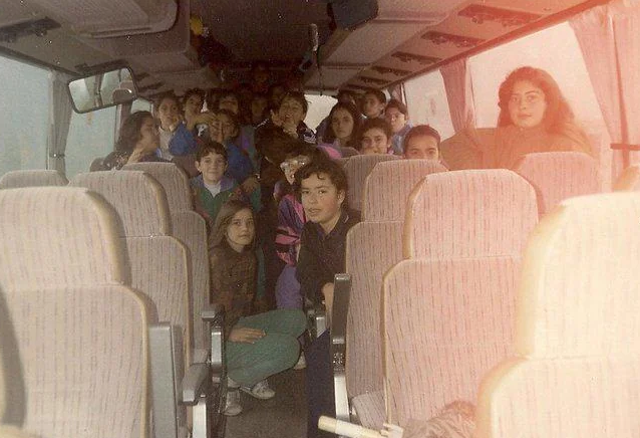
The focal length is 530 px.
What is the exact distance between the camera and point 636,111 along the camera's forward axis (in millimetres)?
2547

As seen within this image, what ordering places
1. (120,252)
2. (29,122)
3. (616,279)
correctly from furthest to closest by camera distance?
1. (29,122)
2. (120,252)
3. (616,279)

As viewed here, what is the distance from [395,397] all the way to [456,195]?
66 centimetres

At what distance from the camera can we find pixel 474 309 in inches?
63.4

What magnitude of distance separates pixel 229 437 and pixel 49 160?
1647mm

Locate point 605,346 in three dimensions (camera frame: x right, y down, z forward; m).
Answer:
(0.44, 0.19, 0.81)

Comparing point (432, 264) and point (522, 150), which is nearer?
point (432, 264)

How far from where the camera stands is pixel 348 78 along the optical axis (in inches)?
207

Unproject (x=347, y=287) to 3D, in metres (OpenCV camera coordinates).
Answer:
(0.11, 0.28, 2.17)

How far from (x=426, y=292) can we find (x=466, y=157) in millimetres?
1593

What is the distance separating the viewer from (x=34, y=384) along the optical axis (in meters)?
1.34

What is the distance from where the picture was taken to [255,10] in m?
4.79

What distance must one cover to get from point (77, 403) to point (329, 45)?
3.73 metres

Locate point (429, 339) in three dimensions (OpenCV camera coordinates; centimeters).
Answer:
(34, 37, 163)

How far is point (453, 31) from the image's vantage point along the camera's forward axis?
3.49 m

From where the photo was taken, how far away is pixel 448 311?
5.26 ft

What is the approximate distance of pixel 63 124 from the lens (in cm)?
223

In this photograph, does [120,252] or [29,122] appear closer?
[120,252]

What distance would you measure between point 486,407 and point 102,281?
0.95 meters

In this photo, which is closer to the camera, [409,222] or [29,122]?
[409,222]

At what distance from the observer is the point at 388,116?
191 inches

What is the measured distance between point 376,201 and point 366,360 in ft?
2.20

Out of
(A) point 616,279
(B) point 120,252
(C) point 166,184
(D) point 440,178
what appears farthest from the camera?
(C) point 166,184
